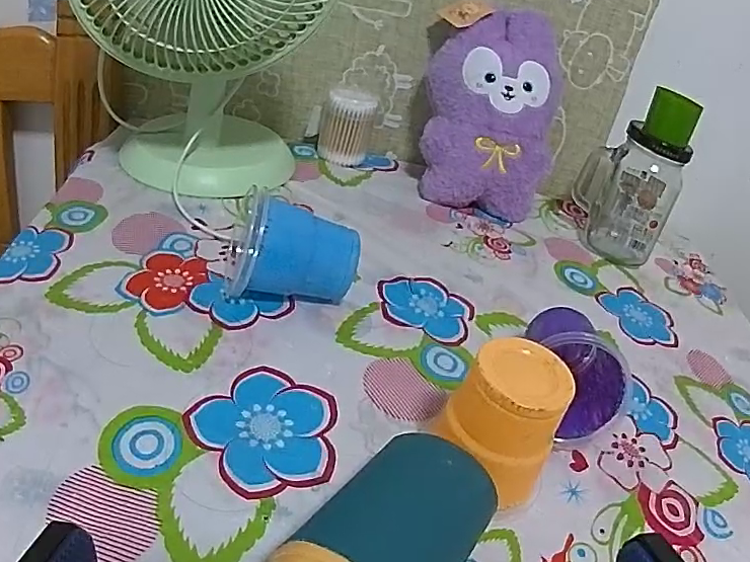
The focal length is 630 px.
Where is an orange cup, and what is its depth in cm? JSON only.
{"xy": [505, 418], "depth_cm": 28.9}
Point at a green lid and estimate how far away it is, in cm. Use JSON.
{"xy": [673, 117], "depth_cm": 51.3}
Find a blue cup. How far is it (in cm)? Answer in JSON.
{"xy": [295, 251], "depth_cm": 40.2}
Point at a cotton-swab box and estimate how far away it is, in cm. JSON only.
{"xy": [351, 127], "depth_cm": 62.1}
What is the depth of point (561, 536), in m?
0.324
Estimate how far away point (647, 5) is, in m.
0.561
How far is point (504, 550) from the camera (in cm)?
31.0
